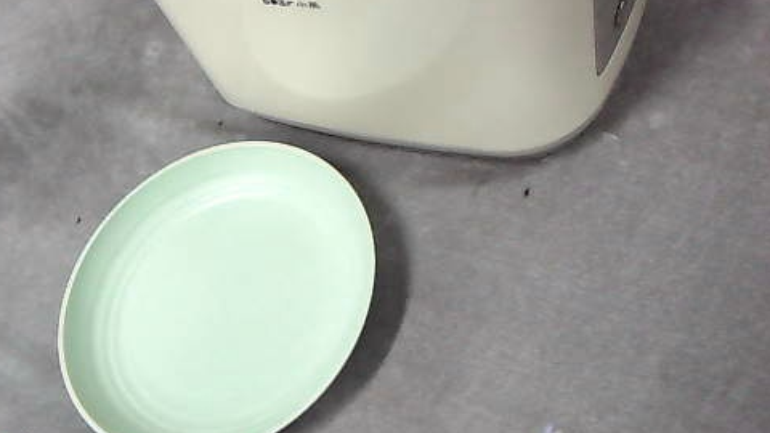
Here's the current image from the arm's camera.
Prompt: Edge to edge, how wide is the plate at (218, 300)? I need it in cm. Number only.
Response: 20.0

